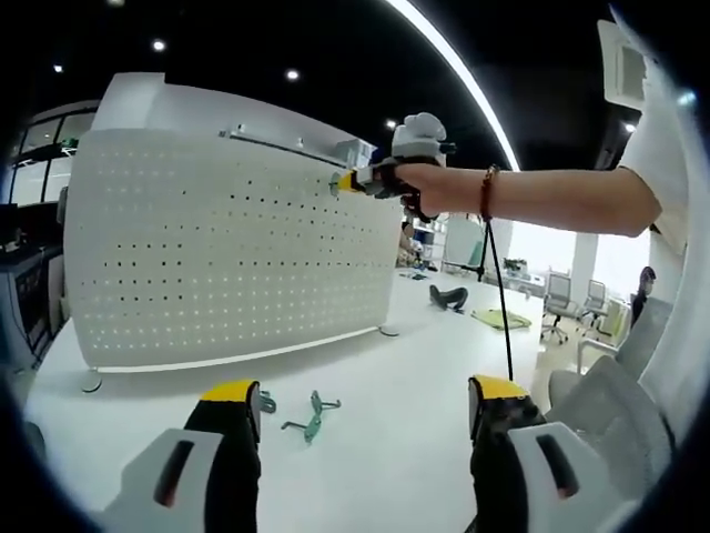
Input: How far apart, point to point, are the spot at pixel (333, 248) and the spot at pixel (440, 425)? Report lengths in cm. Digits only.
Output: 37.5
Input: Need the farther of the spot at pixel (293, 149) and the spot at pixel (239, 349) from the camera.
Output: spot at pixel (293, 149)
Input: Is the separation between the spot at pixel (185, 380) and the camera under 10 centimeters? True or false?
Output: False.
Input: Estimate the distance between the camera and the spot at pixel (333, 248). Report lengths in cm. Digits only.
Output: 46.7
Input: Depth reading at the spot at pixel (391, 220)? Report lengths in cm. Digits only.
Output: 57.0
